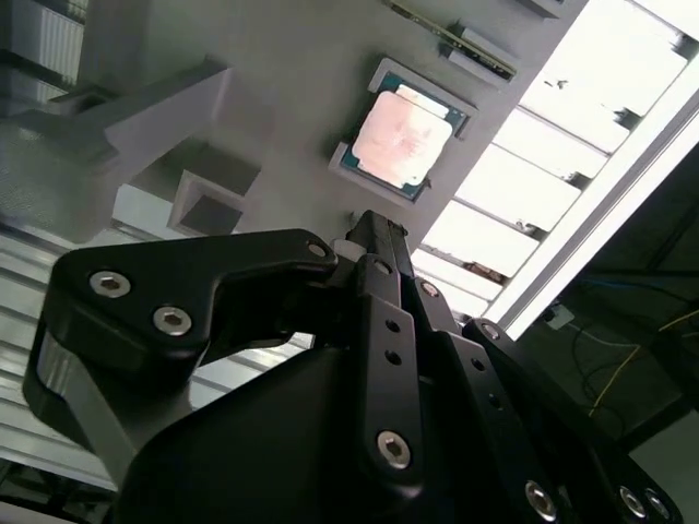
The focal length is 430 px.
[request] What is the distance between the camera and the grey plastic tray near (285, 98)? (in cm) Round it.
[reply] 23
[request] The cpu near (403, 135) is how far from the camera? (in cm) Round it.
[reply] 23
[request] what depth is the surface at (351, 277) at
(in cm) Round it.
[reply] 12
[request] Tell me which of the surface at (591, 245) and the surface at (85, 120) is more distant from the lens.
[reply] surface at (591, 245)
[request] At what distance from the camera does the surface at (374, 111) appear? (in cm) Round it.
[reply] 22
[request] Need depth of the surface at (287, 79) from the camera. (in cm) Round it.
[reply] 23
[request] How far is the surface at (661, 73) from me, looking through this camera? (in cm) Round it.
[reply] 22
